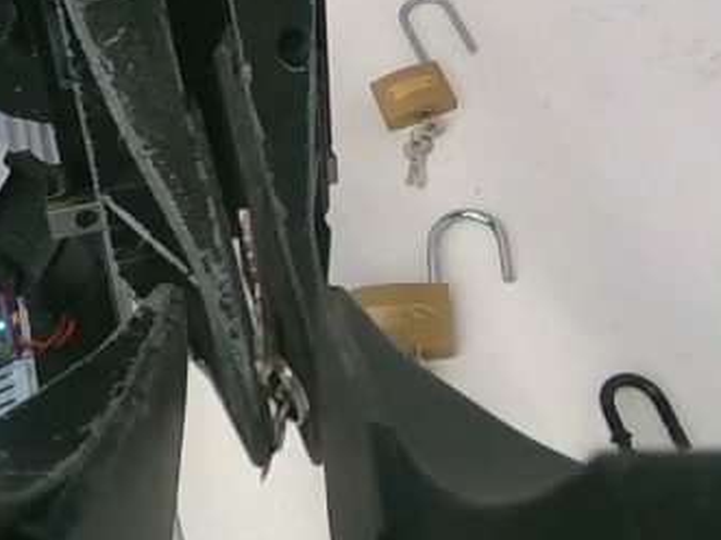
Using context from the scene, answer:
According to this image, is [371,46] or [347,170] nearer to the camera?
[347,170]

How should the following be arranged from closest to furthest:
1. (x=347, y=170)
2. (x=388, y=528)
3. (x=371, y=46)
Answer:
(x=388, y=528) < (x=347, y=170) < (x=371, y=46)

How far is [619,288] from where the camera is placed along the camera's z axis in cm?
57.6

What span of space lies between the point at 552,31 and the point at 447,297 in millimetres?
252

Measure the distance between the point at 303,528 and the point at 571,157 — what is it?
318 millimetres

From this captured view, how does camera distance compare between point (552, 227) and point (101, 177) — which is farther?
point (552, 227)

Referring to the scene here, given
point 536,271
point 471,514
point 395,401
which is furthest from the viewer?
point 536,271

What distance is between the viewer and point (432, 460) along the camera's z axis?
78mm

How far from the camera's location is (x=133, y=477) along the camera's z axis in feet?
0.269

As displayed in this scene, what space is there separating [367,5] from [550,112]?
0.197 metres

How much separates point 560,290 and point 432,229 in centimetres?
9.8

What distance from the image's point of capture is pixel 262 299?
0.559 feet

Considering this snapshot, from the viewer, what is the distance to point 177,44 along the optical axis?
7.23 inches

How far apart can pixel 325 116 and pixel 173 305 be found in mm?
68

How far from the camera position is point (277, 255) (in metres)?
0.169

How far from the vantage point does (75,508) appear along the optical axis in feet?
0.194

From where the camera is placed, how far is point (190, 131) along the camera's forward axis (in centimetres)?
16.7

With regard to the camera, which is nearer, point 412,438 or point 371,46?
point 412,438

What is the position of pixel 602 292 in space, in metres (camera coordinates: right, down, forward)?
(0.156, 0.014, 0.576)

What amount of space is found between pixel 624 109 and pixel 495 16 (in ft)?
0.455

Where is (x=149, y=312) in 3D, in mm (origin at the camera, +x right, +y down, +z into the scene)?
(-31, 6, 125)

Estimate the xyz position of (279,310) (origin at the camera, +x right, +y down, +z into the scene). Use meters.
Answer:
(-0.016, 0.008, 0.169)

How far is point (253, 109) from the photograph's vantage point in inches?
6.76
